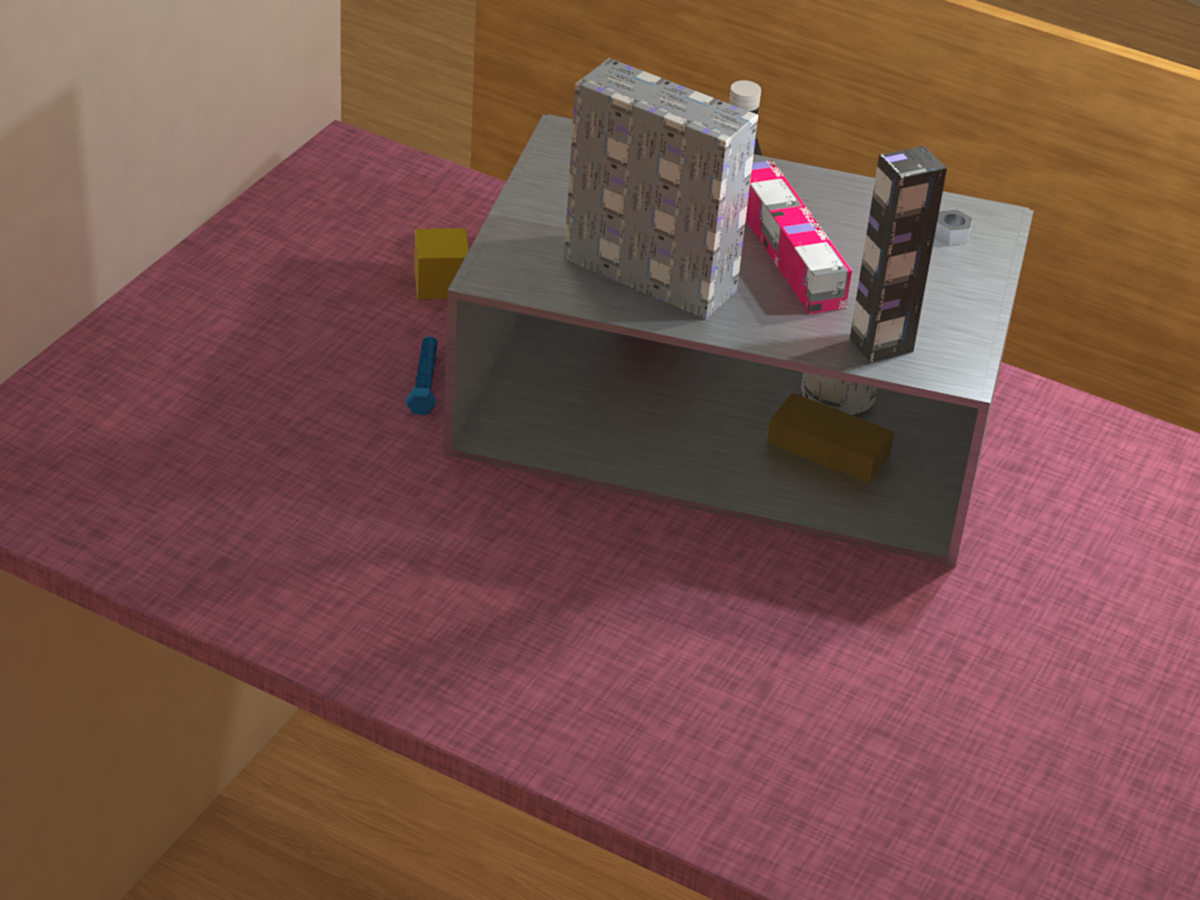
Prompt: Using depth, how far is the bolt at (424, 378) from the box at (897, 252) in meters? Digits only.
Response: 0.52

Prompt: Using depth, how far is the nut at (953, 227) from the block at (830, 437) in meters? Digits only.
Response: 0.23

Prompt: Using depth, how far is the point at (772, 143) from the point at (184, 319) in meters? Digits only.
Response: 0.80

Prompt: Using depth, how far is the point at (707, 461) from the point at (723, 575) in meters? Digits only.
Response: 0.15

